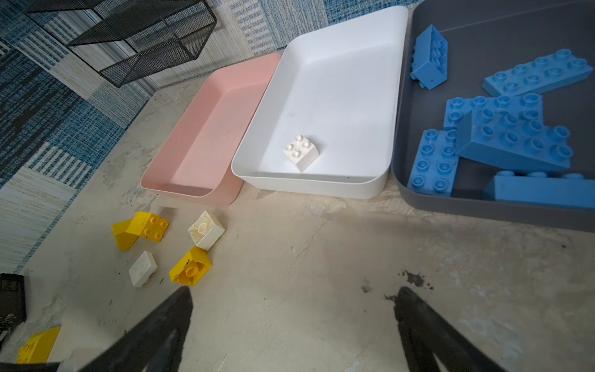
Of point (x=506, y=103) and point (x=394, y=114), the one sitting further away is point (x=394, y=114).
The scene depth at the blue legos seen at (x=511, y=138) is 153 mm.
In this image, the depth of point (x=301, y=307) is roughly 189 mm.
Along the camera's viewing axis, point (x=265, y=307) is 202 mm out.
The range from the camera to point (x=271, y=19) is 448 mm.
